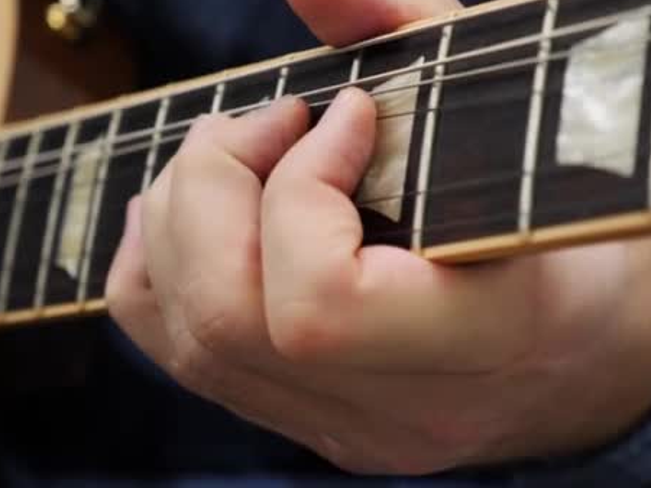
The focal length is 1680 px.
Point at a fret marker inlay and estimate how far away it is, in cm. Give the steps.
Position in the image: (605, 99)
Edge pixels: (590, 167), (621, 20)
Size in pixels = sqrt((621 - 590)^2 + (167 - 20)^2) = 150 px
Physical size: about 2.9 cm
Distance from the camera = focal length * physical size / size in pixels = 1680 * 2.9 / 150 = 32.5 cm
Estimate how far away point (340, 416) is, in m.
0.394
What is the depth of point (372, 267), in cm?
34.6
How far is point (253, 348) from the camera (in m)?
0.374
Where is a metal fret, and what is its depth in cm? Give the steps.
Position in the image: (428, 138)
Edge pixels: (414, 251), (449, 25)
Size in pixels = sqrt((449 - 414)^2 + (251 - 25)^2) = 229 px
Physical size: about 4.9 cm
Distance from the camera = focal length * physical size / size in pixels = 1680 * 4.9 / 229 = 35.9 cm
